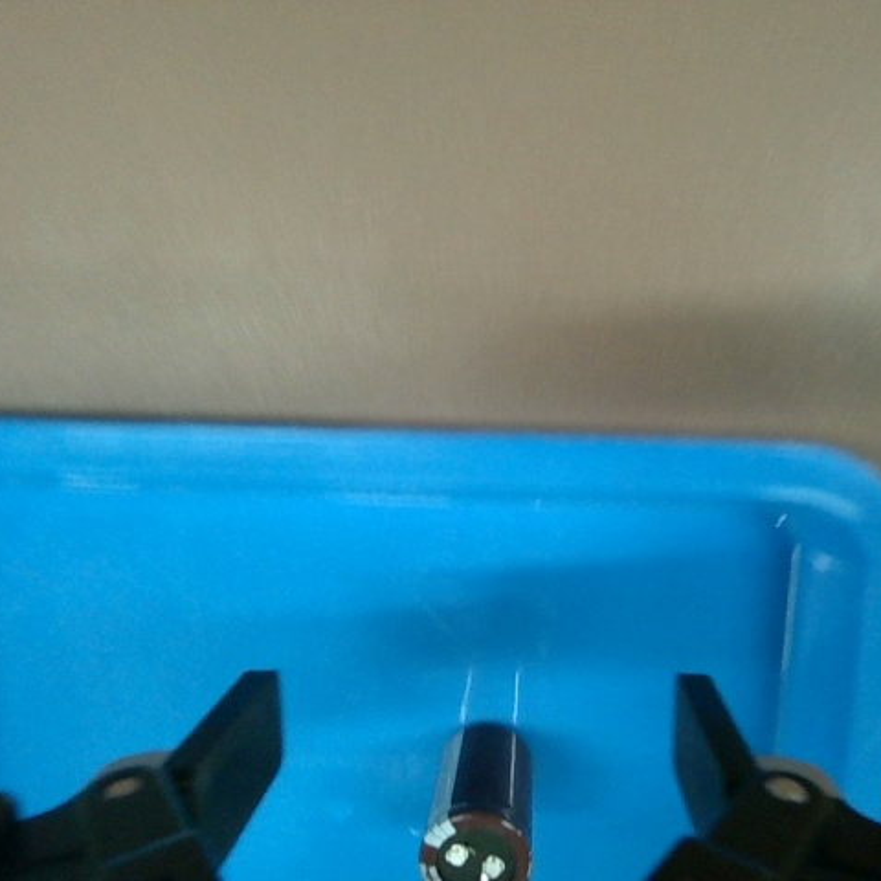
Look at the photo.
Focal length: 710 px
distance gripper fingertips→the blue tray at <388, 470>?
[A] 4.4cm
[B] 6.7cm
[C] 2.9cm
Answer: B
Next target the capacitor at <485, 795>: what gripper-frame move gets the fingertips there?
[A] right: 0.1cm, down: 3.4cm, forward: 2.5cm
[B] right: 0.1cm, up: 3.4cm, forward: 2.5cm
Answer: A
